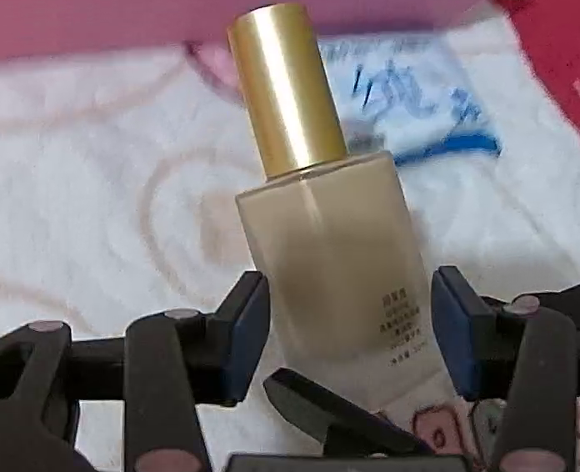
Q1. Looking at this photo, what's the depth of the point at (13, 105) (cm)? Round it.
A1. The point at (13, 105) appears at a camera distance of 25 cm.

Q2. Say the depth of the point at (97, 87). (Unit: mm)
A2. The point at (97, 87) is at a depth of 269 mm.

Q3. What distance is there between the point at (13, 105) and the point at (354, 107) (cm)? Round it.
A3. Measured point to point, the point at (13, 105) and the point at (354, 107) are 16 cm apart.

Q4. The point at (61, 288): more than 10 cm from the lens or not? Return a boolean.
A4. True

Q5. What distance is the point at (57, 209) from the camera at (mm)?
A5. From the viewpoint of this photo, the point at (57, 209) is 241 mm away.

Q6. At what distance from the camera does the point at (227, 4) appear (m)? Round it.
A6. The camera sees the point at (227, 4) at a depth of 0.27 m.

